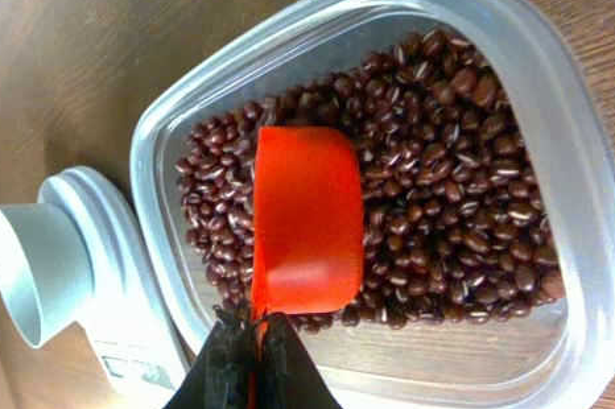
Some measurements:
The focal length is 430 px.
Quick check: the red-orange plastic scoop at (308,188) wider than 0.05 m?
no
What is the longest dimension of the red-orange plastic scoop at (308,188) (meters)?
0.057 m
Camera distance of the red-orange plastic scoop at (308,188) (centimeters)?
12.4 cm
